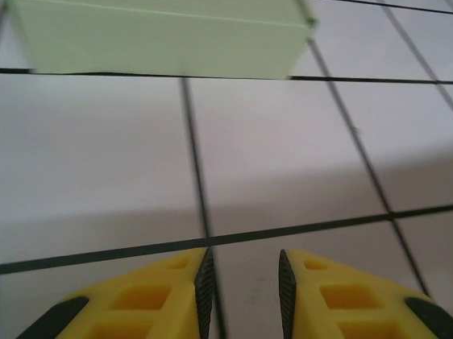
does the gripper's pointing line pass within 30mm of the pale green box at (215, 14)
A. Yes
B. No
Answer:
B
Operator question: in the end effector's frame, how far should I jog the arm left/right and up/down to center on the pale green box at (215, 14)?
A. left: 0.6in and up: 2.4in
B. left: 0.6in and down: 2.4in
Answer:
A
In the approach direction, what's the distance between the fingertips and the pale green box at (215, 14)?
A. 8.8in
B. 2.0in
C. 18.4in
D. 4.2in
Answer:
D
